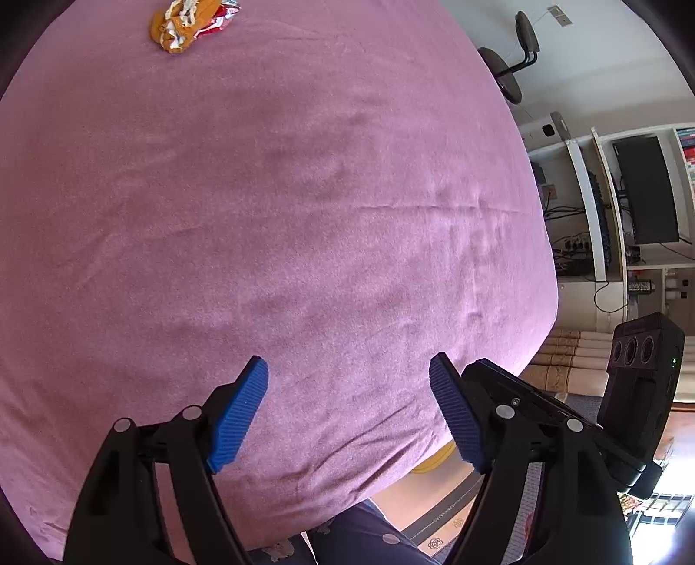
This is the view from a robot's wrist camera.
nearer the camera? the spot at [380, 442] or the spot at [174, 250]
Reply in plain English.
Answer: Between the spot at [380, 442] and the spot at [174, 250], the one that comes first in depth is the spot at [174, 250].
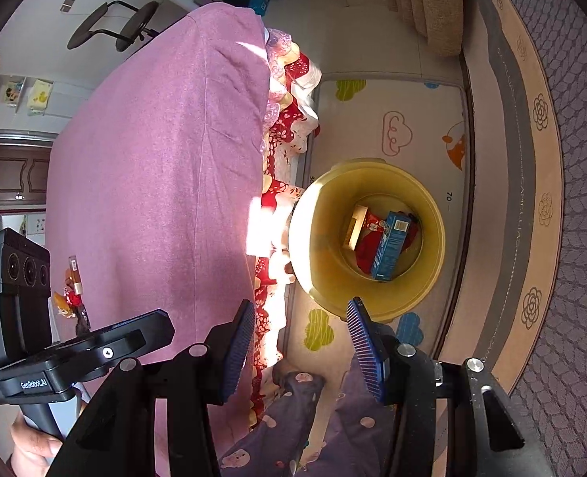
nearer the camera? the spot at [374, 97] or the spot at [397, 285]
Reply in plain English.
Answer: Between the spot at [374, 97] and the spot at [397, 285], the one that comes first in depth is the spot at [397, 285].
